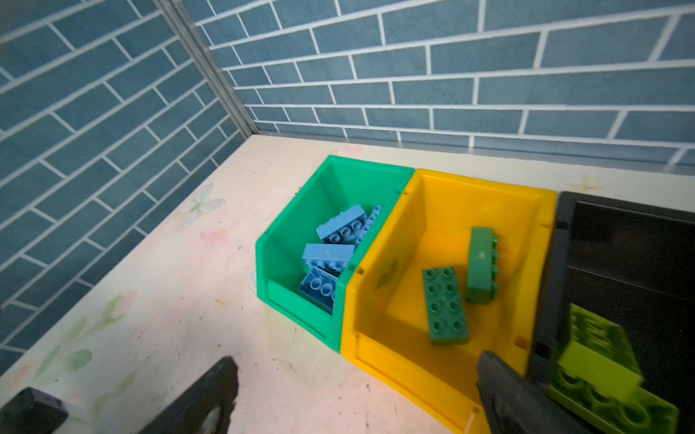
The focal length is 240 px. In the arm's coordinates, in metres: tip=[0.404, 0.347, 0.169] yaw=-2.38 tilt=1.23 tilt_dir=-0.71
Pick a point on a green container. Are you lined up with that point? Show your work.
Green container: at (346, 183)
Spot straight below the gripper: (404, 419)
Error right in the picture: about -0.034 m
Error up in the picture: about 0.235 m
Picture right, in the arm's axes = (cos(yaw), sin(yaw)) = (cos(-2.38), sin(-2.38)) = (-0.724, -0.690)
Picture up, in the arm's axes = (-sin(yaw), cos(yaw)) = (0.690, -0.724)
Move = error right * picture right + error up * picture up = -0.034 * (-0.724, -0.690) + 0.235 * (0.690, -0.724) = (0.187, -0.147) m
Goal = tip + move = (0.404, 0.347) + (0.187, -0.147) = (0.591, 0.200) m
Length of the move = sqrt(0.187^2 + (-0.147)^2) = 0.238 m
Lined up (within 0.02 m)? 0.238 >= 0.02, so no
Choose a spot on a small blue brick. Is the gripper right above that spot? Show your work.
Small blue brick: at (336, 231)
Spot straight below the gripper: (404, 419)
Error right in the picture: about -0.055 m
Error up in the picture: about 0.183 m
Picture right, in the arm's axes = (cos(yaw), sin(yaw)) = (cos(-2.38), sin(-2.38)) = (-0.724, -0.690)
Picture up, in the arm's axes = (-sin(yaw), cos(yaw)) = (0.690, -0.724)
Move = error right * picture right + error up * picture up = -0.055 * (-0.724, -0.690) + 0.183 * (0.690, -0.724) = (0.166, -0.095) m
Goal = tip + move = (0.404, 0.347) + (0.166, -0.095) = (0.570, 0.252) m
Length of the move = sqrt(0.166^2 + (-0.095)^2) = 0.191 m
Lined up (within 0.02 m)? 0.191 >= 0.02, so no
